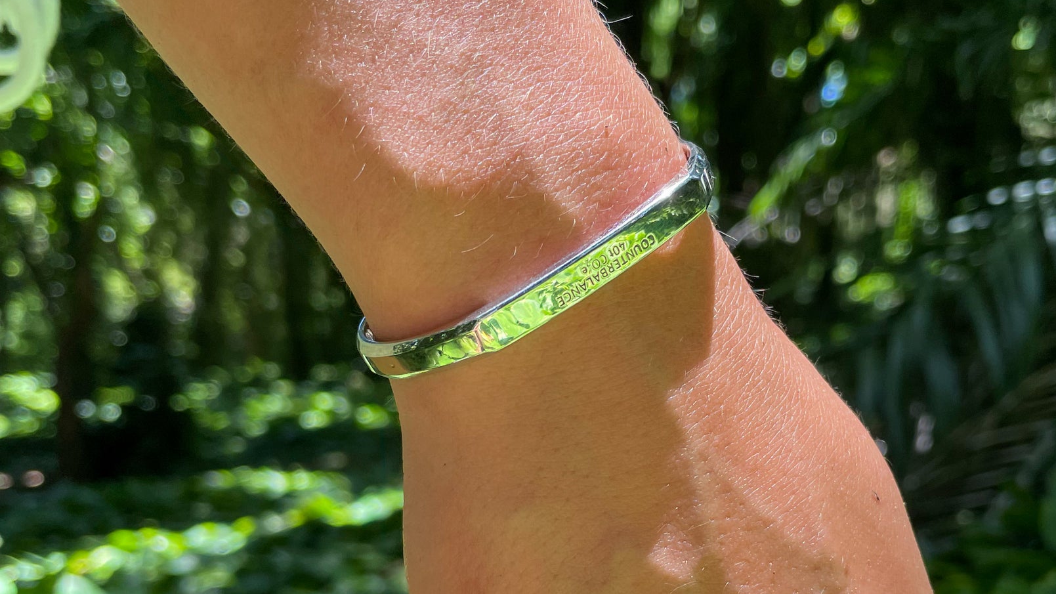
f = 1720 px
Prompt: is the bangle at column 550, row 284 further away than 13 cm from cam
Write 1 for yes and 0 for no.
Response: 1

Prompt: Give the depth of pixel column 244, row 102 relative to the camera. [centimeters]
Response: Looks like 27.8 cm.

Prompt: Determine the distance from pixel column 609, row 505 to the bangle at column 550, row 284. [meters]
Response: I'd say 0.036 m.

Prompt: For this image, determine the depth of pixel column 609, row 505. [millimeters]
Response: I'd estimate 271 mm.

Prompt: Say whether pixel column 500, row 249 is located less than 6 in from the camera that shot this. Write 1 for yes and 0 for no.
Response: 0

